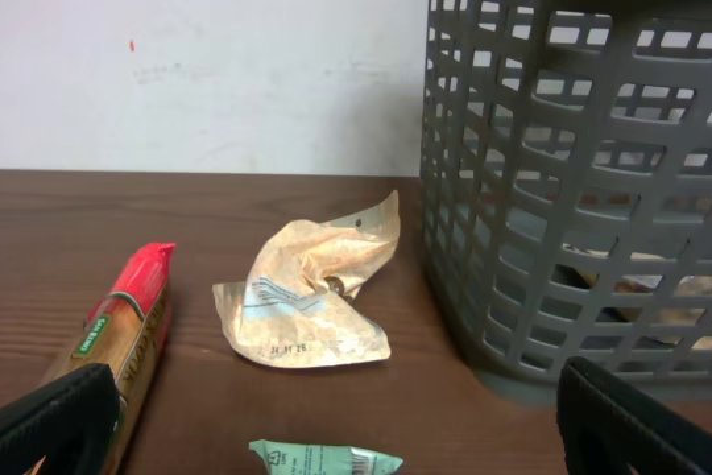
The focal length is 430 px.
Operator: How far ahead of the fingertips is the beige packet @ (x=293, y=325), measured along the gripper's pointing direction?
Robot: 17.3 centimetres
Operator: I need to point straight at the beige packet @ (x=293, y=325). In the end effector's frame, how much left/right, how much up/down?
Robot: left: 1.6 centimetres; down: 11.5 centimetres
